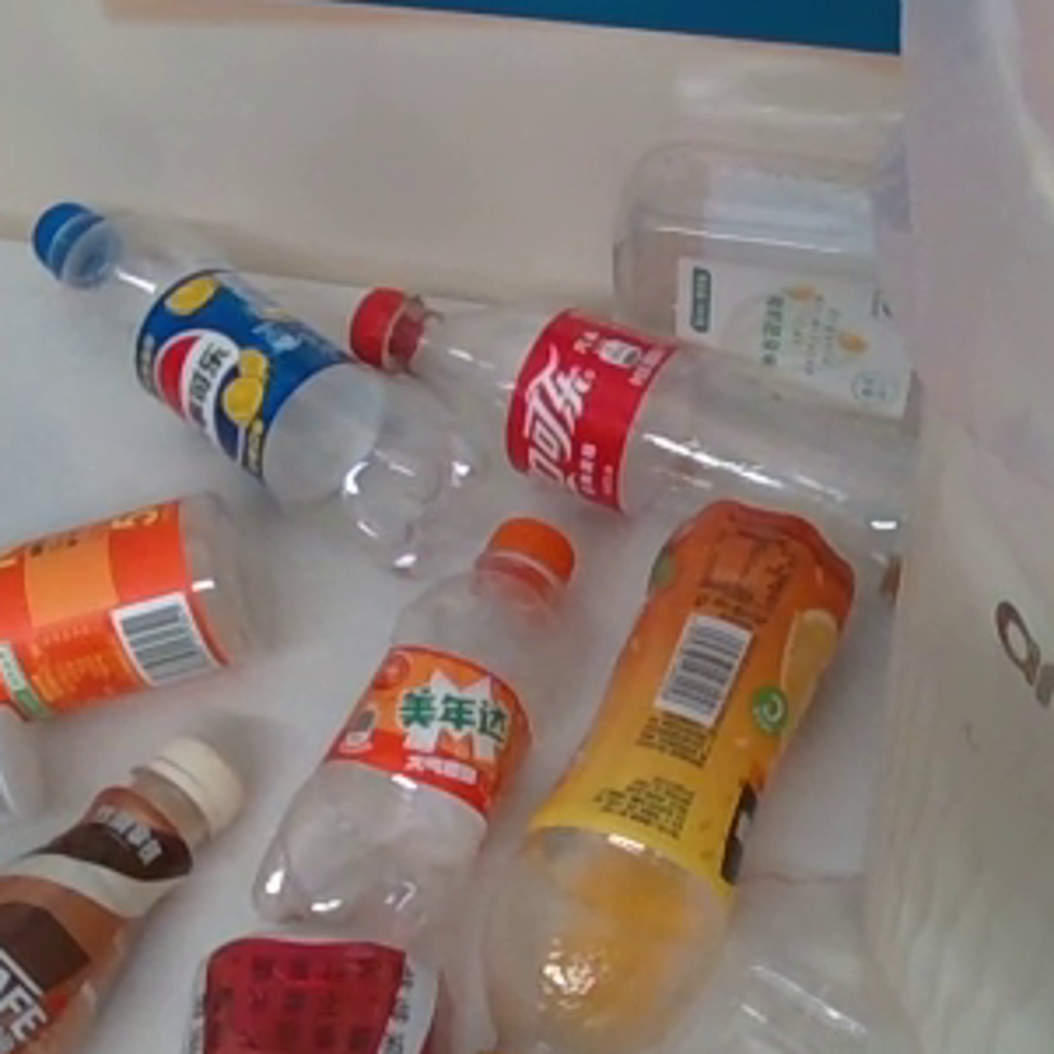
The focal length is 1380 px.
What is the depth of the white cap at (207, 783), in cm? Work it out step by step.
Real span: about 3.1 cm
Edge pixels: (165, 743), (236, 811)
Span in pixels = sqrt((236 - 165)^2 + (811 - 743)^2) = 98 px
Depth = focal length * real span / span in pixels = 1380 * 3.1 / 98 = 43.7 cm
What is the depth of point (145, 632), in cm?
43.4
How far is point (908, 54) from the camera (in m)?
0.185
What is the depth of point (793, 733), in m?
0.417
